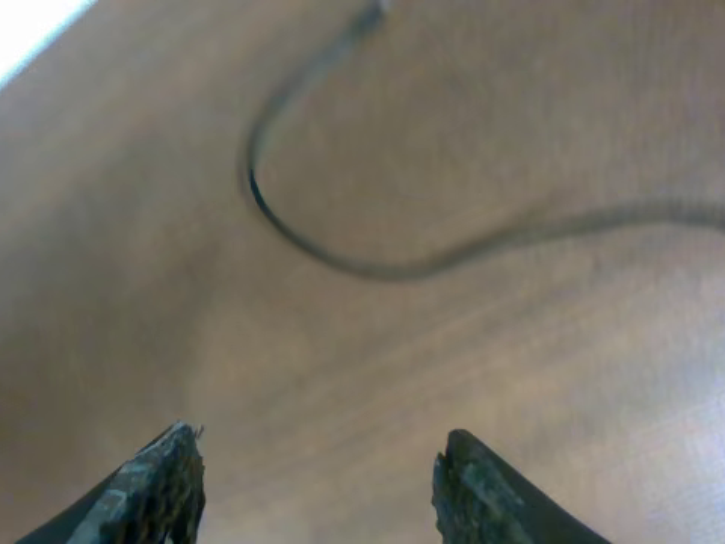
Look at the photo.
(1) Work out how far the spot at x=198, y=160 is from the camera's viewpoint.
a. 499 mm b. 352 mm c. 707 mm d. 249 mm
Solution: b.
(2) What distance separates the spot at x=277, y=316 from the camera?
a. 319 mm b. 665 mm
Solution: a.
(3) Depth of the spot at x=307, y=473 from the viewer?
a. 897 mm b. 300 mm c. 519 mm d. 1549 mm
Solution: b.
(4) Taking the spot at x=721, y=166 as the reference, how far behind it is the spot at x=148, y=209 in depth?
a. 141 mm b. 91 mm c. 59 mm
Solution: b.
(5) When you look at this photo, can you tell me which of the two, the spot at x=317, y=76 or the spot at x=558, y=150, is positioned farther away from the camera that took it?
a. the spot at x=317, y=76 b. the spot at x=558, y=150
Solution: a.
